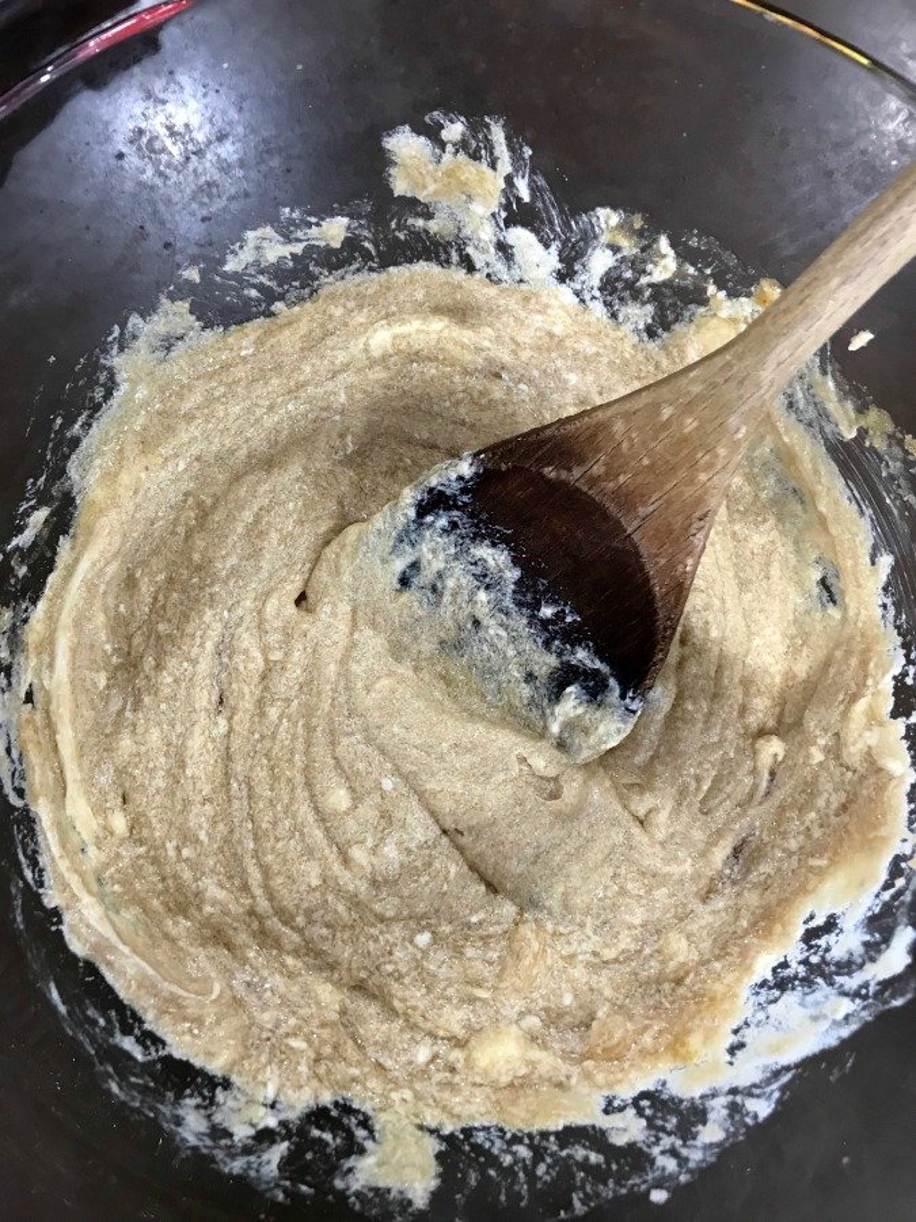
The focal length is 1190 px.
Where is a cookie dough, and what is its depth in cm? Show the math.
Location: (392, 790)
Edge pixels: (60, 553), (840, 899)
Apparent span = sqrt((840 - 60)^2 + (899 - 553)^2) = 853 px
Physical span: about 18.5 cm
Depth = focal length * physical span / apparent span = 1190 * 18.5 / 853 = 25.8 cm
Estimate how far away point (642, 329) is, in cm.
27.7
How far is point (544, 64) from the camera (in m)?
0.24
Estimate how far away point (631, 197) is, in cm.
25.7
